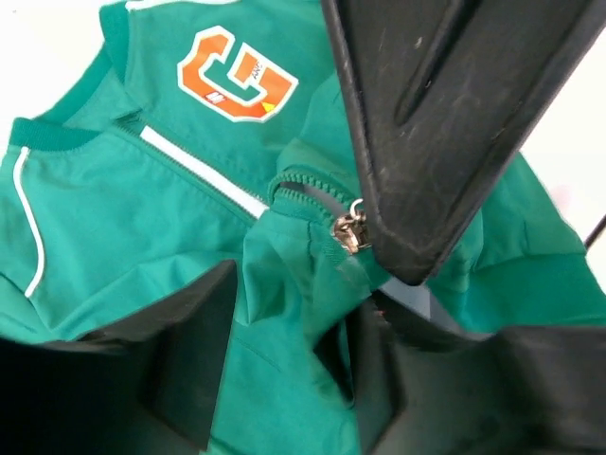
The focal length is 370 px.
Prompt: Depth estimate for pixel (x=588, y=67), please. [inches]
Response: 11.3 in

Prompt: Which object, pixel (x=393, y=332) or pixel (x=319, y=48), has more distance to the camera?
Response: pixel (x=319, y=48)

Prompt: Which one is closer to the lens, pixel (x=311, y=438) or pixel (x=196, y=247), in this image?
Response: pixel (x=311, y=438)

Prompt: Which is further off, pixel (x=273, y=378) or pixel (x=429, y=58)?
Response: pixel (x=273, y=378)

